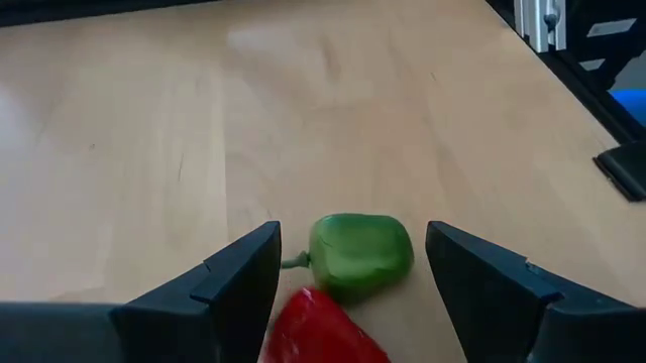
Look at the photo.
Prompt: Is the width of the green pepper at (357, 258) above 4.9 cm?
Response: no

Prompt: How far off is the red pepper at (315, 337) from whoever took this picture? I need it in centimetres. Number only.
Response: 9.6

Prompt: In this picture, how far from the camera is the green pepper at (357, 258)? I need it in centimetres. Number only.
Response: 10.1

